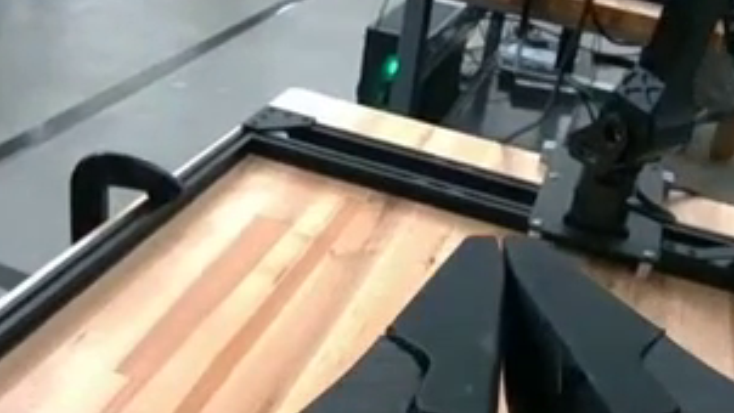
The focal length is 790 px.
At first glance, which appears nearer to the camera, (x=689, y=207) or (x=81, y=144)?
(x=689, y=207)

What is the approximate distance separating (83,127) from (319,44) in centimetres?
122.6

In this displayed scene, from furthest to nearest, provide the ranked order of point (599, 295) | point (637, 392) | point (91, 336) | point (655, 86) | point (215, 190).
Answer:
point (215, 190), point (655, 86), point (91, 336), point (599, 295), point (637, 392)

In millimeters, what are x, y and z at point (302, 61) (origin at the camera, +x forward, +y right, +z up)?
(3364, -267, 621)

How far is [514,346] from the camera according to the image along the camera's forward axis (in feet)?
0.294

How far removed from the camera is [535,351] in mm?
83

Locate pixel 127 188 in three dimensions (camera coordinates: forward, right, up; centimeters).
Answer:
(71.9, -20.9, 1.8)

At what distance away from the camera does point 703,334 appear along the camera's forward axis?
664 mm

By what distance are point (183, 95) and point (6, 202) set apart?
0.862 metres

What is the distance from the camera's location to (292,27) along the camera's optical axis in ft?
12.146

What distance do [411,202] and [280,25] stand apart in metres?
3.077

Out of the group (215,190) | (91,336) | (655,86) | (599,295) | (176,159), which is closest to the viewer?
(599,295)

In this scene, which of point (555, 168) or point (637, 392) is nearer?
point (637, 392)

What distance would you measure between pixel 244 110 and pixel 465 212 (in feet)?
7.287

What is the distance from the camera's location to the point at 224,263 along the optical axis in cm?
67.9

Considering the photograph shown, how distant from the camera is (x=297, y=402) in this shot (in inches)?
21.89

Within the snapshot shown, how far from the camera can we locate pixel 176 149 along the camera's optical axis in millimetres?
2613

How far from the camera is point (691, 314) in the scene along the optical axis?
2.253ft

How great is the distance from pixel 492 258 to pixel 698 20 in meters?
0.606

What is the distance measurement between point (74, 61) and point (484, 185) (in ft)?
8.752

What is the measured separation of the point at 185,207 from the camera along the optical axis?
74.3cm

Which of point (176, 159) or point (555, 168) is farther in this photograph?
point (176, 159)

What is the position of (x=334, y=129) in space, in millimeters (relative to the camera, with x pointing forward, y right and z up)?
(882, -34, 86)
